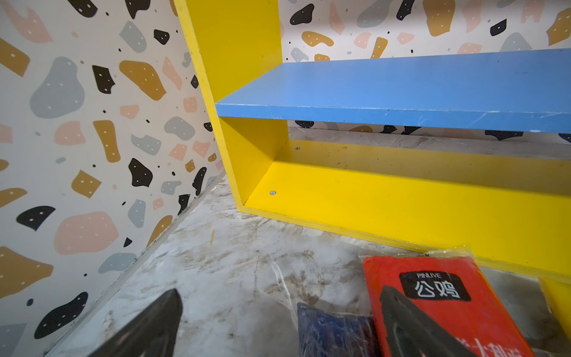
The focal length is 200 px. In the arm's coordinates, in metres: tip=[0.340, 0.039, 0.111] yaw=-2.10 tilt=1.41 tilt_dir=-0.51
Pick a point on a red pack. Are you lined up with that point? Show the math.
Red pack: pixel (488, 315)
Going straight down, the gripper lands: below the image
Offset right in the image ≈ 0.133 m
Offset up in the image ≈ 0.013 m
Image right, in the arm's axes = (cos(yaw), sin(yaw)) = (cos(-2.10), sin(-2.10)) = (-0.505, -0.863)
Image up, in the arm's axes = (-sin(yaw), cos(yaw)) = (0.863, -0.505)
Move = offset right × image right + offset up × image up = 0.133 × (-0.505, -0.863) + 0.013 × (0.863, -0.505) = (-0.056, -0.121) m
New position = tip + move = (0.340, 0.039) + (-0.056, -0.121) = (0.284, -0.082) m
Distance to move = √((-0.056)² + (-0.121)²) = 0.133 m
Lined up (within 0.02 m)? 0.133 ≥ 0.02, so no
